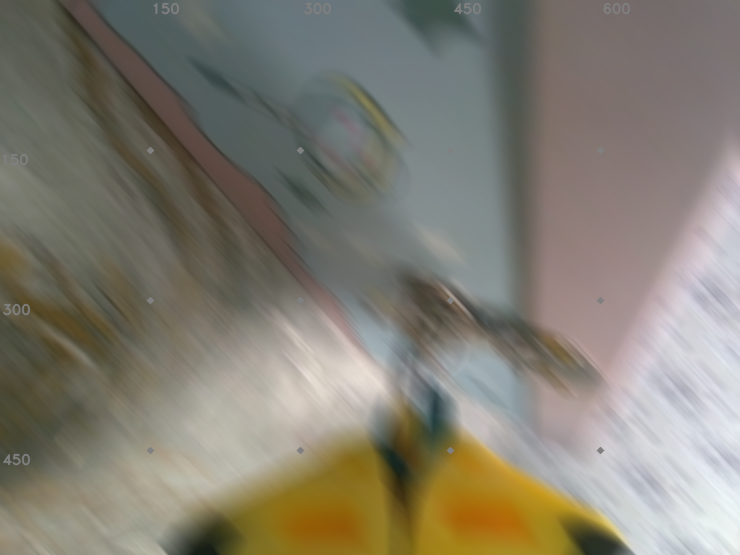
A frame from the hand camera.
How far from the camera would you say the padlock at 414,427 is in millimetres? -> 84 millimetres
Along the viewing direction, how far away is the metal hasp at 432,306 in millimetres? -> 84 millimetres
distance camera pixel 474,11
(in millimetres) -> 36 millimetres
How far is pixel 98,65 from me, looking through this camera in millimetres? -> 70 millimetres
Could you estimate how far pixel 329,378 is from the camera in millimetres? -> 156 millimetres
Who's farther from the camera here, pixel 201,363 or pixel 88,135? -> pixel 201,363
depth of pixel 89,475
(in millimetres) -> 89 millimetres
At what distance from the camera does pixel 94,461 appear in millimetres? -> 89 millimetres
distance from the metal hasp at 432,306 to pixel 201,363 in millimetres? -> 51 millimetres
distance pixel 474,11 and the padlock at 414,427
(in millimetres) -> 65 millimetres
